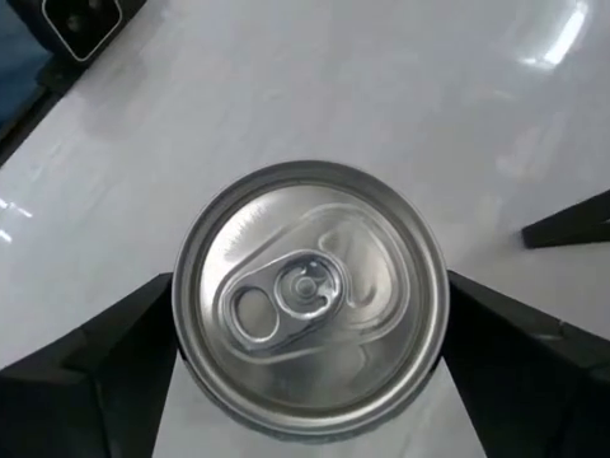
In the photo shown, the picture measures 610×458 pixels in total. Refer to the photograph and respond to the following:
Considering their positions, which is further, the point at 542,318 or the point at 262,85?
the point at 262,85

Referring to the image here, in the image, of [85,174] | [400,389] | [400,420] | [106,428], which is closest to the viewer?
[106,428]

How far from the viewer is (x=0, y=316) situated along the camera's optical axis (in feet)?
0.663

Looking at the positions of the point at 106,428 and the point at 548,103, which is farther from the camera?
the point at 548,103

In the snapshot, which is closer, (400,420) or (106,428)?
(106,428)

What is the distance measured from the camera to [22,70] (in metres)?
0.244

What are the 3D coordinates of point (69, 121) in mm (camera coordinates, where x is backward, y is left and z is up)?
(-235, 142, 65)

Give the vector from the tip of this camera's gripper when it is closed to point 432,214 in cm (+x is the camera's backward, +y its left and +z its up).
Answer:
(-12.5, -7.0, 2.7)

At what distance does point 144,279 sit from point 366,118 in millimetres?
157

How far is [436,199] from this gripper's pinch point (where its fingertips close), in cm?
15.2

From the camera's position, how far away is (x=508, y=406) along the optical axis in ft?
0.263

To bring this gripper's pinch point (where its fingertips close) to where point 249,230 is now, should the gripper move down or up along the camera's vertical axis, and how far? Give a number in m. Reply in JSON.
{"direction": "up", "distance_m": 0.018}

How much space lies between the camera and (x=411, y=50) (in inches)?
10.48

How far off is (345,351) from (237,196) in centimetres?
4.2

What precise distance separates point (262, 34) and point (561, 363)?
0.827 ft

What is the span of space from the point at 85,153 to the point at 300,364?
0.206 metres

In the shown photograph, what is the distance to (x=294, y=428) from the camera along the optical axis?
81 mm

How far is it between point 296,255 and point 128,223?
163 millimetres

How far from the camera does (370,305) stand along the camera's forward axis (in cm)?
9.0

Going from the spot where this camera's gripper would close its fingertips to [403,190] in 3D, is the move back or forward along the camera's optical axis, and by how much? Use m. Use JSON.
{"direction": "forward", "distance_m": 0.129}

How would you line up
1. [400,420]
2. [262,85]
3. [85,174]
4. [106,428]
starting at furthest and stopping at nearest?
[262,85]
[85,174]
[400,420]
[106,428]

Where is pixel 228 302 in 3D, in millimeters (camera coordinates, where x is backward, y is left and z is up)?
(-87, 17, -16)

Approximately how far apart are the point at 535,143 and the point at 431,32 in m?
0.095

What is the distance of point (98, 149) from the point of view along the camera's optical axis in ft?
0.761

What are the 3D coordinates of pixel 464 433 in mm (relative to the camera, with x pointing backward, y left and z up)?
(-204, -76, -98)

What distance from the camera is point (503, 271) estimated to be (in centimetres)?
22.9

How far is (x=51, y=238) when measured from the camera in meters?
0.215
